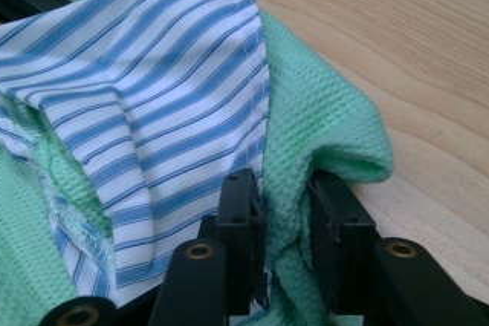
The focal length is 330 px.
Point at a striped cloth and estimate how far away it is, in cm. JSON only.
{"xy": [138, 66], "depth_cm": 11.5}
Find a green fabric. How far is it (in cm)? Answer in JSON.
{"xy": [324, 124], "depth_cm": 9.4}
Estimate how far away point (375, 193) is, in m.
0.116
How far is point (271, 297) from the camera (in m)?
0.089
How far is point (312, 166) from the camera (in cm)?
9.4
